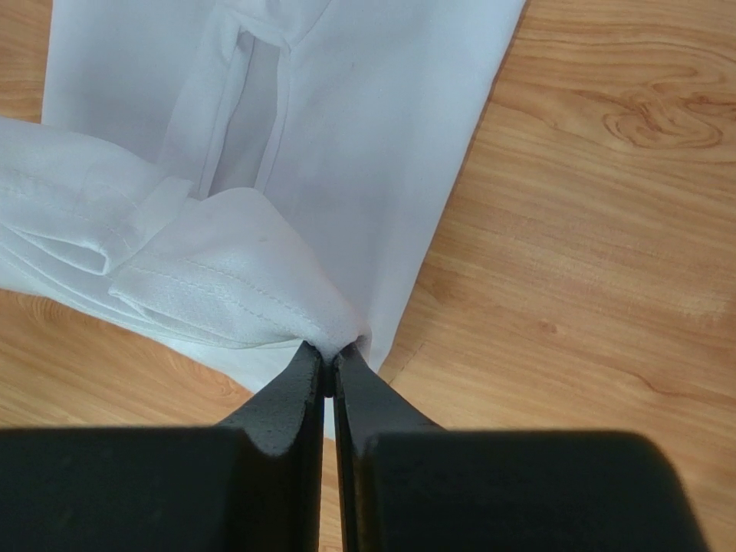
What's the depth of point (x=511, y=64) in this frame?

22.0 cm

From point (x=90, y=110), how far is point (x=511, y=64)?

22.0 cm

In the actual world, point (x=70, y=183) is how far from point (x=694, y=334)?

27.2 cm

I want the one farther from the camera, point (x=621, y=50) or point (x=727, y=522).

point (x=727, y=522)

